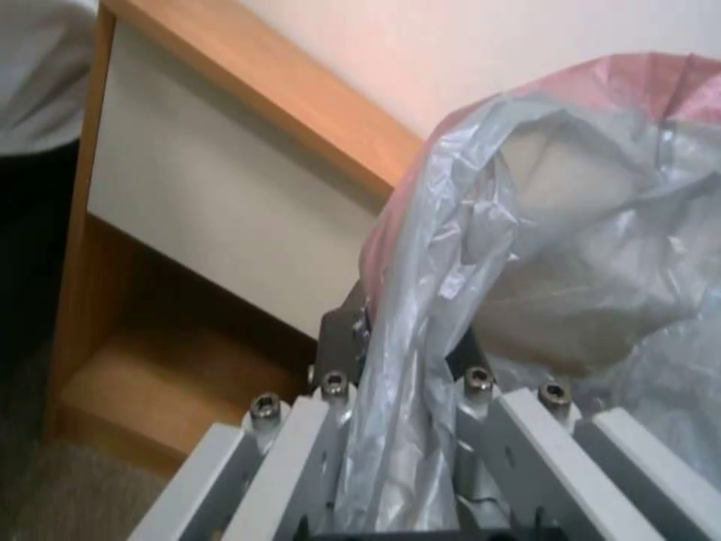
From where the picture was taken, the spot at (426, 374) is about 108 mm away.
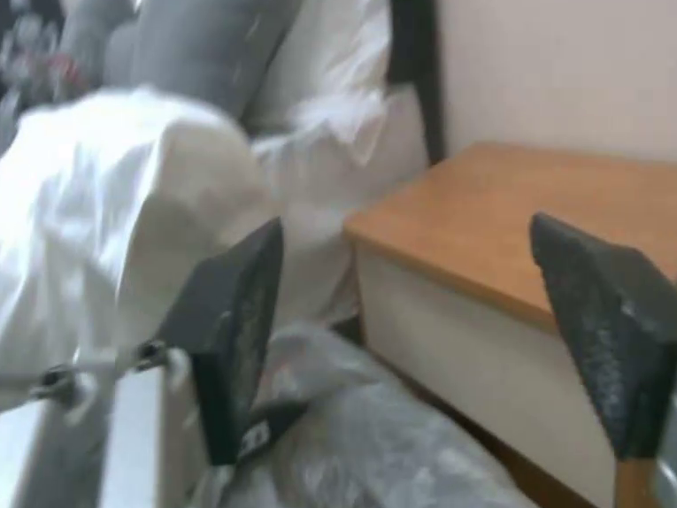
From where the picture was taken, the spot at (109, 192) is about 436 mm away.
